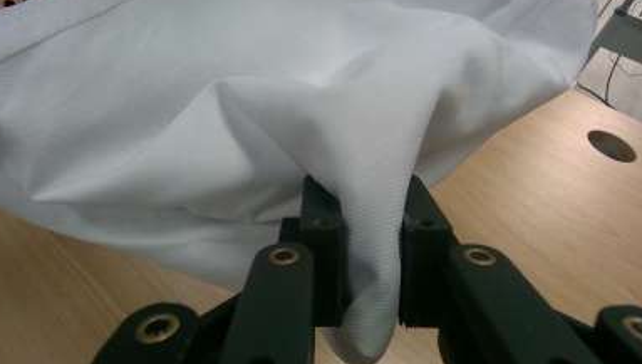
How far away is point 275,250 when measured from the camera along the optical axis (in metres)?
0.073

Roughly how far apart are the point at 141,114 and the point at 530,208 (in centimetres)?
30.3

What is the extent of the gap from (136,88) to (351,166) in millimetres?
71

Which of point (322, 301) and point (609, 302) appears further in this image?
point (609, 302)

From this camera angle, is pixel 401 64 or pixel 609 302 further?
pixel 609 302

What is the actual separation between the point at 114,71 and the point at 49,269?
0.549ft

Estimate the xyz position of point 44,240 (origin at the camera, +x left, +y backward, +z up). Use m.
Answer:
(0.170, -0.226, -0.036)

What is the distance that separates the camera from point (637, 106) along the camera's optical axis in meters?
1.717

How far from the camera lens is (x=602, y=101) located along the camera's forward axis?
5.538 ft

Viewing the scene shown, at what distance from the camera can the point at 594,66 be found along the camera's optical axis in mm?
1894

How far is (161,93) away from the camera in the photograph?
111mm

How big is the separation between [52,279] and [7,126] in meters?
0.147

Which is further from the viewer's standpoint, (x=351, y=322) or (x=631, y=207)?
(x=631, y=207)

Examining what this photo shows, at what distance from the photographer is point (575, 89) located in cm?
170.3

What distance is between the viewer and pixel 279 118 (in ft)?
0.320

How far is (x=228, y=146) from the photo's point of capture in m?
0.101

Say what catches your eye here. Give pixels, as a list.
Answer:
- white cloth (309, 84)

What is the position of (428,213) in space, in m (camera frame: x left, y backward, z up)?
(-0.024, -0.082, -0.007)
